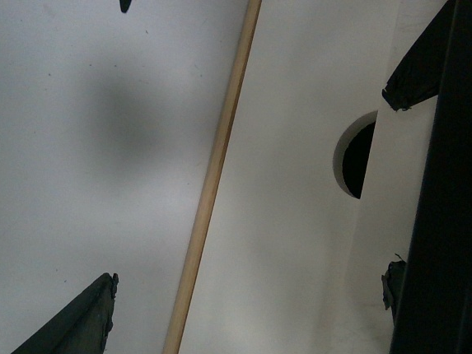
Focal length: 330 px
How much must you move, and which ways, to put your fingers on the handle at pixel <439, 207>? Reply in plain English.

The fingertips will meet the handle at pixel <439, 207> after a gripper-frame move of 3.4 cm to the right, 3.9 cm up and 2.5 cm back.

